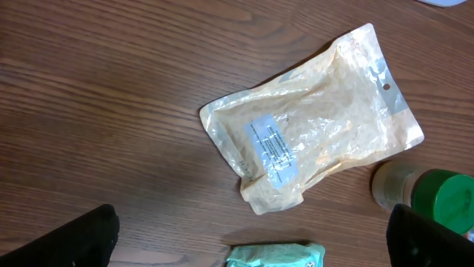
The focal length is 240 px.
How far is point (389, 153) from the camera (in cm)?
29.1
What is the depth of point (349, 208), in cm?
31.6
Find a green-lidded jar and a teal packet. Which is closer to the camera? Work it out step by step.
Green-lidded jar: at (435, 190), depth ≈ 24.6 cm
Teal packet: at (289, 255), depth ≈ 27.6 cm
Compare the depths: 24.6 < 27.6
Closer: green-lidded jar
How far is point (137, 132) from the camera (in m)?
0.253
